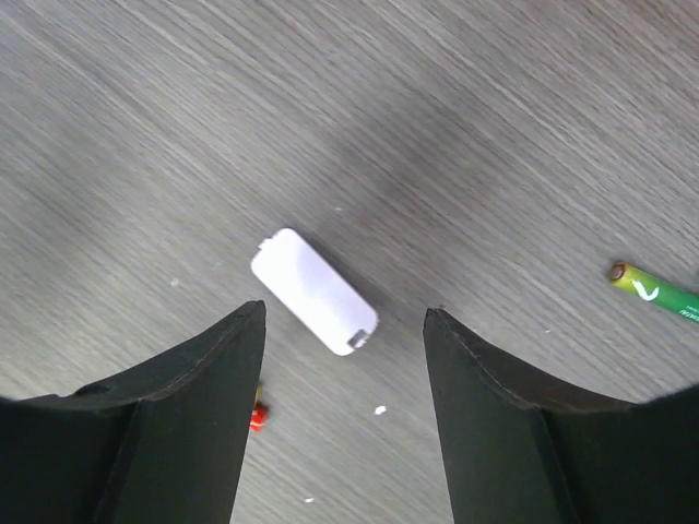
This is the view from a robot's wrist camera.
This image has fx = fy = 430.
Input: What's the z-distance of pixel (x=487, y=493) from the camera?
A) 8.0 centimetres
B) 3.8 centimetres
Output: A
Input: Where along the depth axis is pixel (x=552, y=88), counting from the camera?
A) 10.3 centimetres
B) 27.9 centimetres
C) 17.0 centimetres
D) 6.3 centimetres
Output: C
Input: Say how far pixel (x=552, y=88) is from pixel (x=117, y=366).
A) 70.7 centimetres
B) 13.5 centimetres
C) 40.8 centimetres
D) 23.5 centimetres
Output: D
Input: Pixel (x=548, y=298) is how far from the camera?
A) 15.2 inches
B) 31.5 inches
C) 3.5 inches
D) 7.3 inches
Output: D
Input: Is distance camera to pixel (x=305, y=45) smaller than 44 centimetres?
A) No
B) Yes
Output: B
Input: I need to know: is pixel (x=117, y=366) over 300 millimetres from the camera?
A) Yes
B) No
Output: B
